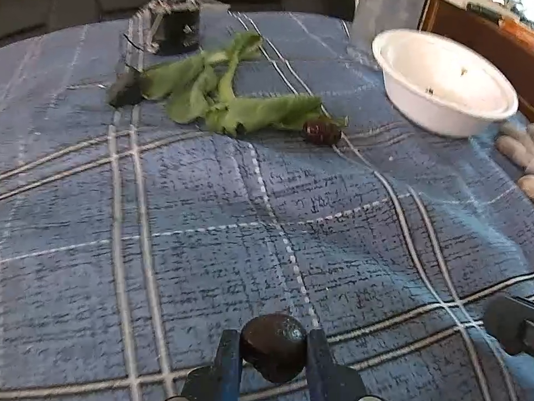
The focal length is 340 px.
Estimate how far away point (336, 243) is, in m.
0.179
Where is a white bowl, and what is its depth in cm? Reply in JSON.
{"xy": [444, 80], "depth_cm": 29.7}
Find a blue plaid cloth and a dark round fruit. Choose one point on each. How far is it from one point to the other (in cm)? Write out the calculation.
Blue plaid cloth: pixel (219, 222), depth ≈ 17.5 cm
Dark round fruit: pixel (273, 346), depth ≈ 11.2 cm
Gap across the image ≈ 5.5 cm
Depth gap = 17.5 − 11.2 = 6.3 cm
Total distance = √(gap across the image² + depth gap²) = √(5.5² + 6.3²) = 8.4 cm
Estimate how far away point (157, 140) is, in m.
0.192
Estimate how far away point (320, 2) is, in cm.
91.7
